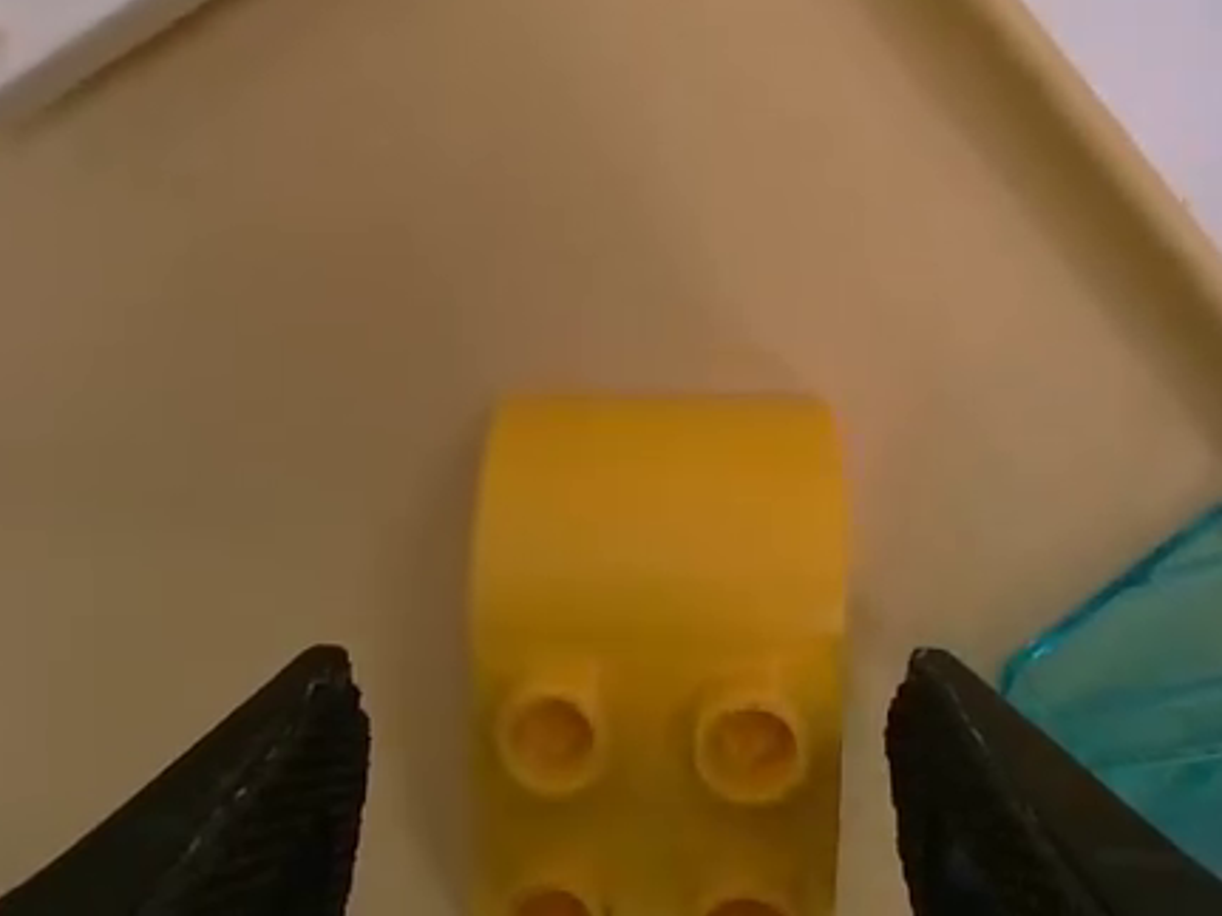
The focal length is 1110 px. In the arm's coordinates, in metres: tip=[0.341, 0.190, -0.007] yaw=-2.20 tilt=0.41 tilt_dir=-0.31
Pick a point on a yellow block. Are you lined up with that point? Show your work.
Yellow block: at (656, 557)
Going straight down, the gripper lands at: (622, 710)
Error right in the image ≈ 0.003 m
Error up in the image ≈ 0.016 m
Image right, in the arm's axes = (cos(yaw), sin(yaw)) = (cos(-2.20), sin(-2.20)) = (-0.589, -0.808)
Image up, in the arm's axes = (-sin(yaw), cos(yaw)) = (0.808, -0.589)
Move = error right × image right + error up × image up = 0.003 × (-0.589, -0.808) + 0.016 × (0.808, -0.589) = (0.011, -0.012) m
Goal = tip + move = (0.341, 0.190) + (0.011, -0.012) = (0.352, 0.178) m
Distance to move = √(0.011² + (-0.012)²) = 0.016 m
Lined up (within 0.02 m)? 0.016 < 0.02, so yes
